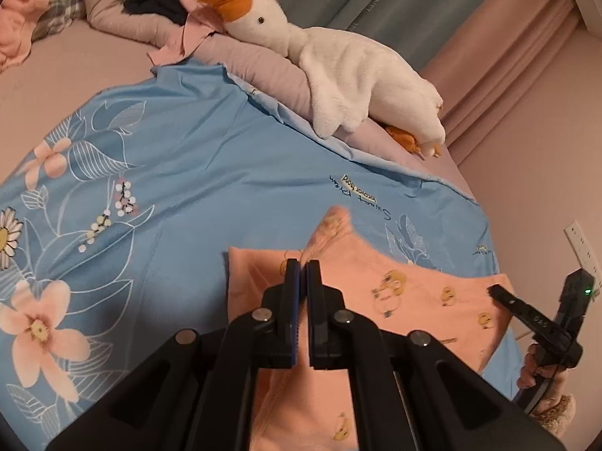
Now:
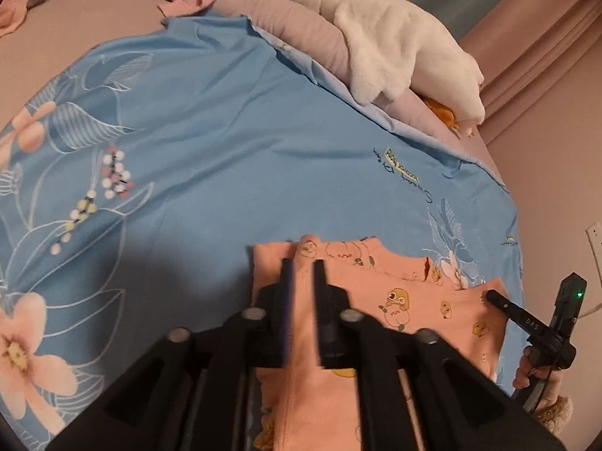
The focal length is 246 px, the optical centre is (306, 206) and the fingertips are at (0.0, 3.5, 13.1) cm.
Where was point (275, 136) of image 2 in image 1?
[245, 170]
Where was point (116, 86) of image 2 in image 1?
[121, 131]
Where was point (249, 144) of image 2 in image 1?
[225, 177]
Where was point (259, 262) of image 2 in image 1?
[233, 262]
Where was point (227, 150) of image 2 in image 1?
[208, 181]
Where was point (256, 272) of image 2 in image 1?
[229, 269]
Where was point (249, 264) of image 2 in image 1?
[225, 263]
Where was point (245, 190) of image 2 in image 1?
[222, 212]
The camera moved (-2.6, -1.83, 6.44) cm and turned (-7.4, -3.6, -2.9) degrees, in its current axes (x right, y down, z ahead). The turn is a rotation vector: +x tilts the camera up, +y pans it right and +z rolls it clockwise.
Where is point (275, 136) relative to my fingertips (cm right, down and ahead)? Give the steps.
Match in image 1: (245, 170)
Lens distortion: too large to triangulate
Depth ~ 24.1 cm
Right of the camera ~ -3.1 cm
Down from the camera ~ -7.1 cm
From the fingertips = (right, down, depth) - fingertips = (-3.1, -7.1, 24.1) - (0.0, 3.5, 13.1) = (-3.1, -10.6, 11.0) cm
Between the fingers? no
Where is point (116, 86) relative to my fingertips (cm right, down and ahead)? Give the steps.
Match in image 1: (121, 131)
Lens distortion: too large to triangulate
Depth ~ 15.9 cm
Right of the camera ~ -17.9 cm
Down from the camera ~ -11.3 cm
From the fingertips = (right, down, depth) - fingertips = (-17.9, -11.3, 15.9) - (0.0, 3.5, 13.1) = (-17.9, -14.8, 2.8) cm
Between the fingers? no
